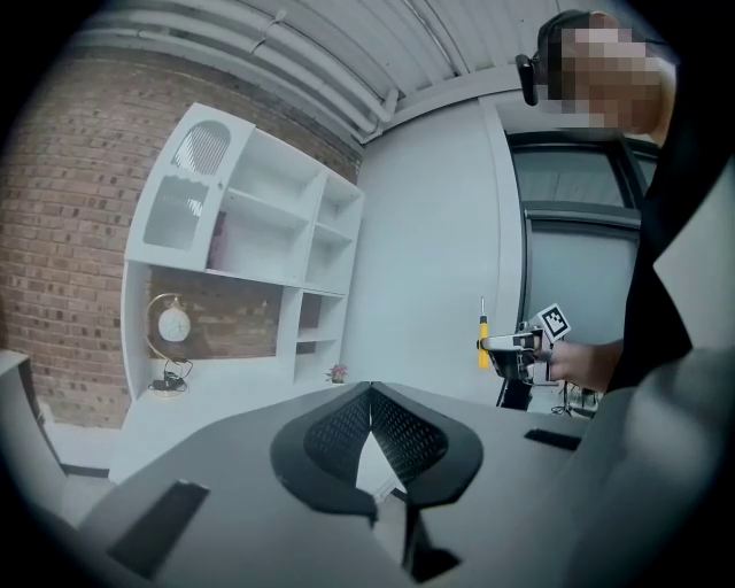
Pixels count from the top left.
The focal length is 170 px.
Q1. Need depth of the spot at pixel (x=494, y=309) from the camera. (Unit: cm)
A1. 67.2 cm

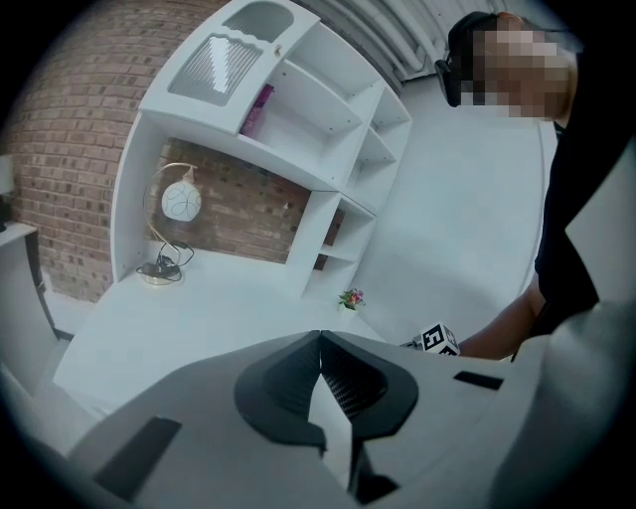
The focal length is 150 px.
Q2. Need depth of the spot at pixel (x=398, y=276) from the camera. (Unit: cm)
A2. 79.6 cm

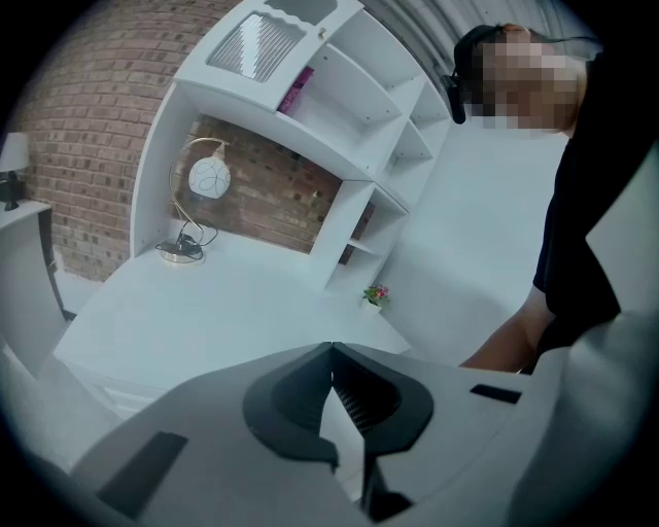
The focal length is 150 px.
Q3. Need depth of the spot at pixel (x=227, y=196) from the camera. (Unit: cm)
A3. 59.4 cm

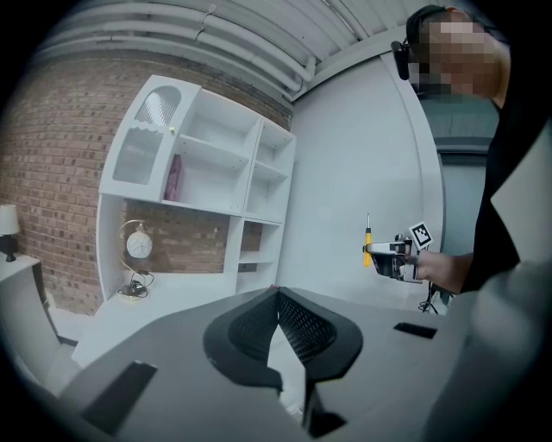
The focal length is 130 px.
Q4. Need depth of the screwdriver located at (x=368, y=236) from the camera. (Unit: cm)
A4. 32.7 cm

